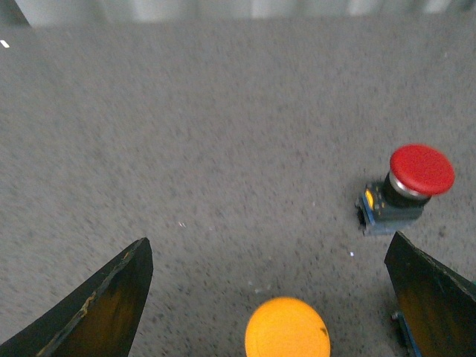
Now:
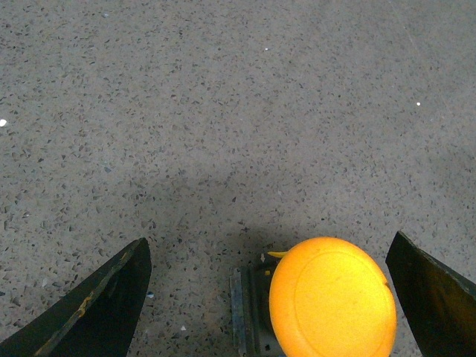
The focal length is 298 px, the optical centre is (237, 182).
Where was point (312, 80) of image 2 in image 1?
out of view
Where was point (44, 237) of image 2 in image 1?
out of view
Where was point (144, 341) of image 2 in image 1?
out of view
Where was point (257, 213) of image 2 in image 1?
out of view
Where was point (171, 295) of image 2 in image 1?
out of view
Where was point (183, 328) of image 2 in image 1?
out of view
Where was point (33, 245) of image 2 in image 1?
out of view
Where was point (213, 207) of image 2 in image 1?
out of view
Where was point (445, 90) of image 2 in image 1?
out of view
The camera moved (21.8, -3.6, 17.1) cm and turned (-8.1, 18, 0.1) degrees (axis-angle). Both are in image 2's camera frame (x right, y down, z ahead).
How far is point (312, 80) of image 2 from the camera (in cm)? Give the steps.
Same point in image 1: out of view, so can't triangulate
Depth ≈ 23.5 cm
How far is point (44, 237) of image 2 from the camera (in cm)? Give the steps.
Same point in image 1: out of view, so can't triangulate
Depth ≈ 13.7 cm
